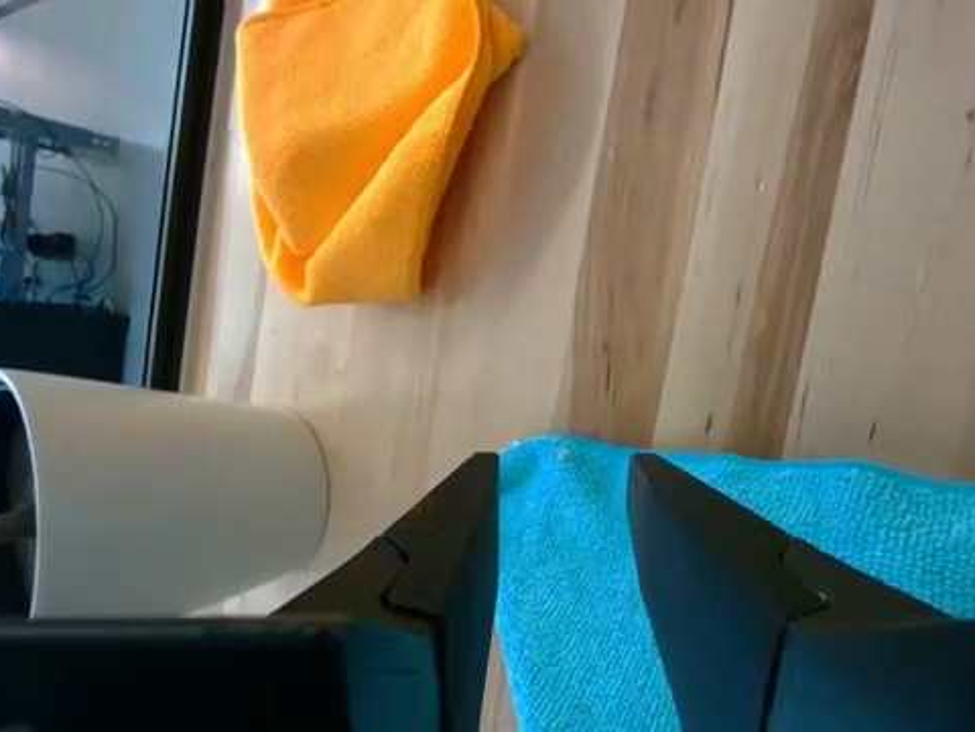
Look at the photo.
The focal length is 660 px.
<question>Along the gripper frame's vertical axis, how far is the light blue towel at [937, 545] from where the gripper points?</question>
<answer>Down: 3.2 cm.</answer>
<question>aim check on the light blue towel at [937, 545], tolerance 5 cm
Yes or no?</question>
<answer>No.</answer>
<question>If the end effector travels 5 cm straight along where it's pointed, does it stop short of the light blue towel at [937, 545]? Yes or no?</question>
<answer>No.</answer>
